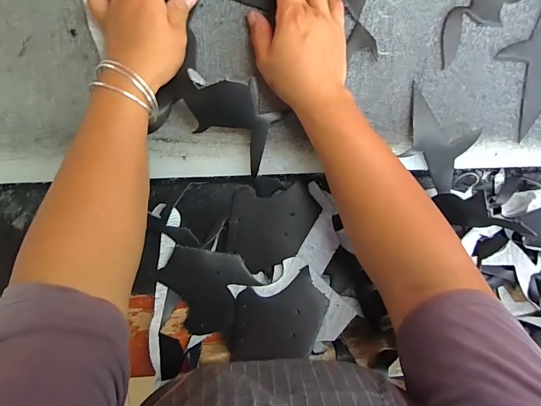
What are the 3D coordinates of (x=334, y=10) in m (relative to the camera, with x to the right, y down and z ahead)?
(0.065, -0.194, 0.340)

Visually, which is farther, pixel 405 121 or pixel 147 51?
pixel 405 121

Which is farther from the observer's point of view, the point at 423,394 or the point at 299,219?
the point at 299,219

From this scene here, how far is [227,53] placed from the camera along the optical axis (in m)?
0.364

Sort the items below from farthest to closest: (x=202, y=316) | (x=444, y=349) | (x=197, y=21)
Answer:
(x=202, y=316) → (x=197, y=21) → (x=444, y=349)

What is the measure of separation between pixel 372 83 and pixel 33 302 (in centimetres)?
37.8

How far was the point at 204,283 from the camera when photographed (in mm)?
396

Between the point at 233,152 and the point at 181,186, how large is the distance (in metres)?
0.073

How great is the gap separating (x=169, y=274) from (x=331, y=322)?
0.195 metres

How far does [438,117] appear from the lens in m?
0.381

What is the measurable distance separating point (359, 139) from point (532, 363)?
214 millimetres

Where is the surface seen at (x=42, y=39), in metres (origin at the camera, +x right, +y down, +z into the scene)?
(-0.236, -0.169, 0.349)

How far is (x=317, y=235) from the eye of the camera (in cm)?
41.3

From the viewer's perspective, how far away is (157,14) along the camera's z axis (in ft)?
1.002

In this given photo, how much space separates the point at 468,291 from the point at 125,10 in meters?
0.385

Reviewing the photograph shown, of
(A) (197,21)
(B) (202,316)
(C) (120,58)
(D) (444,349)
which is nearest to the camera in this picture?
(D) (444,349)

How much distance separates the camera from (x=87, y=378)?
0.759 ft

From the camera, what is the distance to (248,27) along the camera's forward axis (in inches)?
14.02

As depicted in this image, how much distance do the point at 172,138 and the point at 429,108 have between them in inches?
11.33

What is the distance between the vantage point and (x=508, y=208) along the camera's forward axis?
0.420 metres

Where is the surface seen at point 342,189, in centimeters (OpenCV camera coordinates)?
(7.0, -1.3, 32.9)

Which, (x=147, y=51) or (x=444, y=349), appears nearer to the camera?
(x=444, y=349)

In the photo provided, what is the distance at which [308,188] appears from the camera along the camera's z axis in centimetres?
40.9
